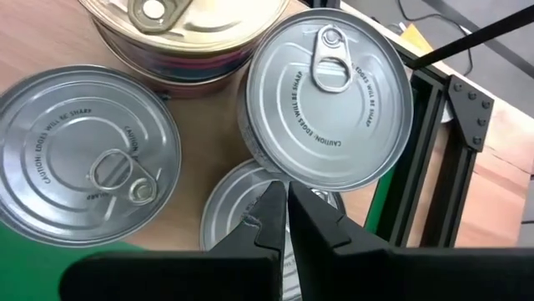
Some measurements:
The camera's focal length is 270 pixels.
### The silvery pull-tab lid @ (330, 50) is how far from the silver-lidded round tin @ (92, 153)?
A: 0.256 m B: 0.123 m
B

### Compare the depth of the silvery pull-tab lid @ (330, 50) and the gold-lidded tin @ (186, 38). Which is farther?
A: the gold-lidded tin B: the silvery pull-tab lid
B

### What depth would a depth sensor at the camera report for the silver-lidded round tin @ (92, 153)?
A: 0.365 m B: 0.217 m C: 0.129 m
C

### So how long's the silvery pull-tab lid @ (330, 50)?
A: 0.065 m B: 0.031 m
B

